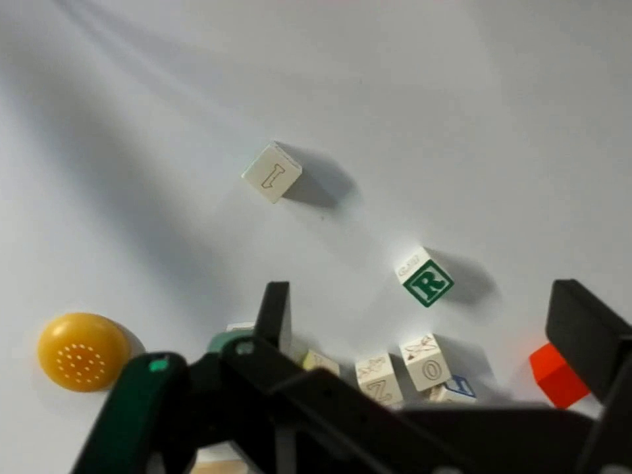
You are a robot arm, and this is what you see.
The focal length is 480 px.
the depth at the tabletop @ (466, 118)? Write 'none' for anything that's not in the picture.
Roughly 14.1 inches.
